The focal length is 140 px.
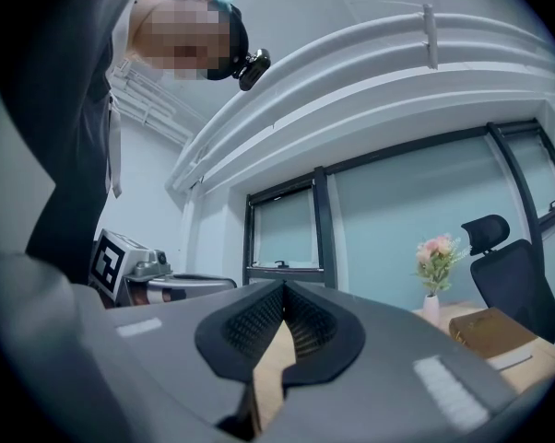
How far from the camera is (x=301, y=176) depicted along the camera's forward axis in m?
1.267

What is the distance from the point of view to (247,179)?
132.4cm

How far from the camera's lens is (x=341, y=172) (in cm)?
110.3

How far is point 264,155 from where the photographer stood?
1.256m

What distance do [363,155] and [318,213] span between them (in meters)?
0.611

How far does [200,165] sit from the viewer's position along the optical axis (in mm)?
1372

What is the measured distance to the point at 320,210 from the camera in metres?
1.057

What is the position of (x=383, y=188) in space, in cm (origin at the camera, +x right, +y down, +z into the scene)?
(79.5, -24.4, 86.4)

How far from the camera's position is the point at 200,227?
1.769 metres

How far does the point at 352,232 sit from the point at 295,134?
0.908 m

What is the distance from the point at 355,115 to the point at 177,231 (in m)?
2.483

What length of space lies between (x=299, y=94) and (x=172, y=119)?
197.3cm

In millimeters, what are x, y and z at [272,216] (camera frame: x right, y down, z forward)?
(-54, -49, 1480)

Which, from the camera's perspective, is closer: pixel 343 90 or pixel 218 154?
pixel 343 90

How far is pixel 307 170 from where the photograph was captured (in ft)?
3.933

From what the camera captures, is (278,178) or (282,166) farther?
(278,178)

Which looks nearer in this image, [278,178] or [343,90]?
[343,90]

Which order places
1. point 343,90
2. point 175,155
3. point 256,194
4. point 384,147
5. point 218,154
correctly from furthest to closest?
point 175,155 → point 256,194 → point 218,154 → point 384,147 → point 343,90

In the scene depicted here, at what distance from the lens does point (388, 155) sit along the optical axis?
2.752ft

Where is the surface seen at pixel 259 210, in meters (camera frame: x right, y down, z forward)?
(-0.211, -0.129, 1.622)

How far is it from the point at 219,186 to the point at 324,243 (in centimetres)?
140.1

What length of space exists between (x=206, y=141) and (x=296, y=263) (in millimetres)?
1347

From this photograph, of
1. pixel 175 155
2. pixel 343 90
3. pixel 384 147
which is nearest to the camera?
pixel 343 90
